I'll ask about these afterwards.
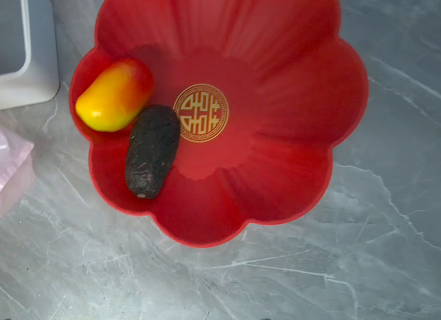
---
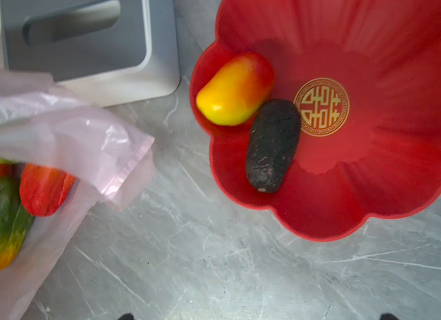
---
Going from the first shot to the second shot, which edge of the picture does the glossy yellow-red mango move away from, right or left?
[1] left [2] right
1
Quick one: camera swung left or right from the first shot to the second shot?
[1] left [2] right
1
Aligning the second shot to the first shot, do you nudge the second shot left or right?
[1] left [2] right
1
